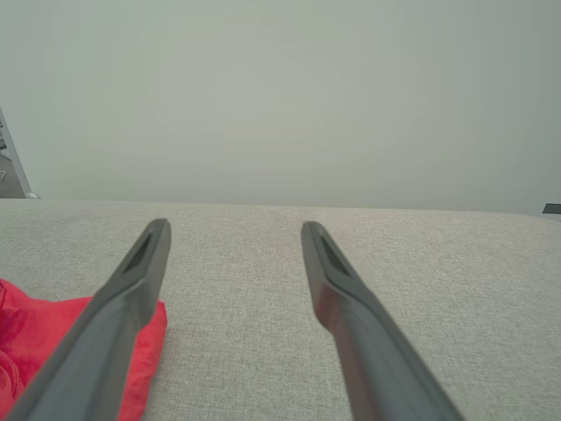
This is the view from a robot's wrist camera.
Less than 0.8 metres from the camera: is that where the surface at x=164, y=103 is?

yes

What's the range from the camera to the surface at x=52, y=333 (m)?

about 0.221 metres

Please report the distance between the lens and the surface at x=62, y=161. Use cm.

about 59.7 centimetres

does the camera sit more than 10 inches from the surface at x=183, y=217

yes

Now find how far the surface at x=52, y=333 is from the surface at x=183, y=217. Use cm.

about 21.2 centimetres

